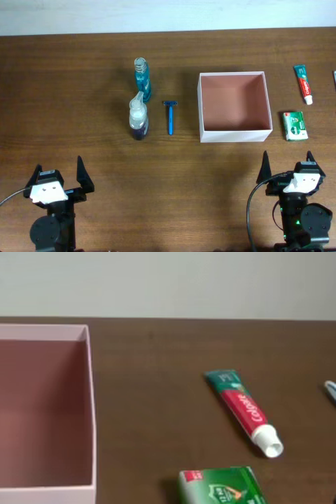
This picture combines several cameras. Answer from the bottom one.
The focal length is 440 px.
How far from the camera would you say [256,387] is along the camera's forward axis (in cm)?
49.8

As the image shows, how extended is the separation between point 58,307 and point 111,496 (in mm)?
354

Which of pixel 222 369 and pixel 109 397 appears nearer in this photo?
pixel 109 397

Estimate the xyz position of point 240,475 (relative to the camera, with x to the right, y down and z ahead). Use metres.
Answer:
(0.051, 0.070, 0.329)

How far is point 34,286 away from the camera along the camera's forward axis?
0.581m

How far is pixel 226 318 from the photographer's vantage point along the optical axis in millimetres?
671

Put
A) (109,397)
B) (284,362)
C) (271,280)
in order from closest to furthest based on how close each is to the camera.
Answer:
(109,397) < (284,362) < (271,280)

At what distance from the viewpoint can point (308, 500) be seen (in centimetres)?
35.7

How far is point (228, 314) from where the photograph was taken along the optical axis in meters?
0.667

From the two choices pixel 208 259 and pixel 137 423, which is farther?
pixel 208 259

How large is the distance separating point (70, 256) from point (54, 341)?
0.797 ft

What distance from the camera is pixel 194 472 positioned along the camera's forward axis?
1.071 feet

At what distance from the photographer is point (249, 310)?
67.2cm

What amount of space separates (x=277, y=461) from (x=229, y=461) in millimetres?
42

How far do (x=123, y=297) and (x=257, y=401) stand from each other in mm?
252

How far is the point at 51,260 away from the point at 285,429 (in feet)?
1.189

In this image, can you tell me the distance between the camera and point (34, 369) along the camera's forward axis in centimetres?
38.0

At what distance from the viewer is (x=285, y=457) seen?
39.9 cm

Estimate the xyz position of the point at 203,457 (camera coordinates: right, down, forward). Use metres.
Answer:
(0.028, 0.068, 0.383)

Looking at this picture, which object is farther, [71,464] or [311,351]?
[311,351]

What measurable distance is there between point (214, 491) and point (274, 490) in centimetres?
7.2

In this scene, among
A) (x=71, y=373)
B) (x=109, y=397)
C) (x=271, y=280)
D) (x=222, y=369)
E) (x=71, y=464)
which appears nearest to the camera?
(x=71, y=464)

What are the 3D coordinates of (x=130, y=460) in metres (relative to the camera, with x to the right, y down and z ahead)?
(-0.033, 0.069, 0.368)
